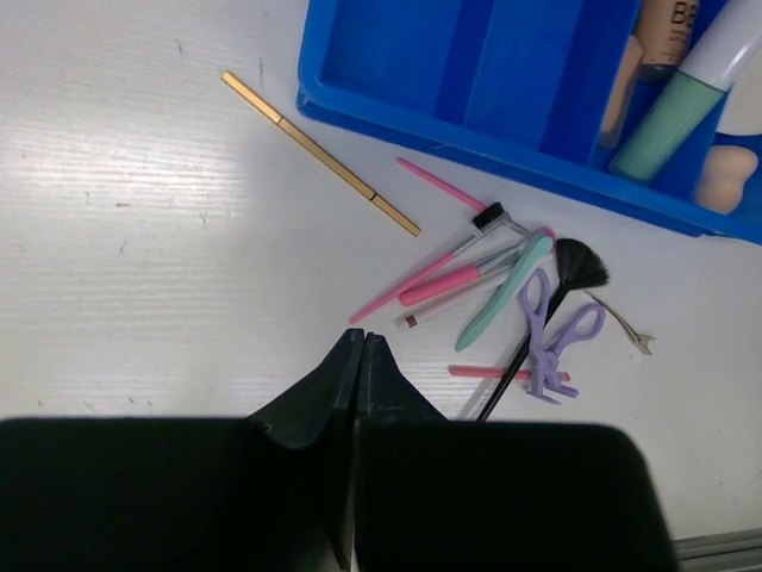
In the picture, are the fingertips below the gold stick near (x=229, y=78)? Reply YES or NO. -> YES.
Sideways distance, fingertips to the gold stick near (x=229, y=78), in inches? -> 3.3 in left.
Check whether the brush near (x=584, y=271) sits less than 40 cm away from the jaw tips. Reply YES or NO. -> YES.
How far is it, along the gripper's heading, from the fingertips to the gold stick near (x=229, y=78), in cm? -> About 18.5 cm.
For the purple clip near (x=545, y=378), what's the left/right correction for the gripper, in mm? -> 134 mm right.
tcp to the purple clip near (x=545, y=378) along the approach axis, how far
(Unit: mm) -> About 97 mm.
